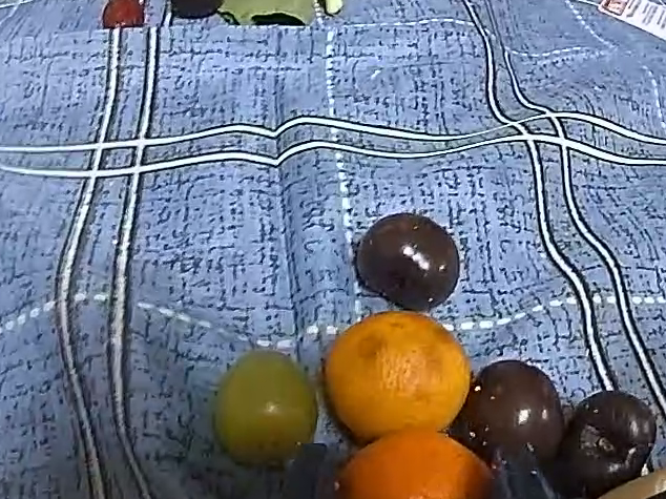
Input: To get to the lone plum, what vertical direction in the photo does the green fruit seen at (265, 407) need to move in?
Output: up
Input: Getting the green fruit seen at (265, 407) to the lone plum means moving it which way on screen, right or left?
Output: right
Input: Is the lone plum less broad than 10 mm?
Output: no
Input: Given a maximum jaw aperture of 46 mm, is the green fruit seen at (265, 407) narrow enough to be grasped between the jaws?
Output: yes
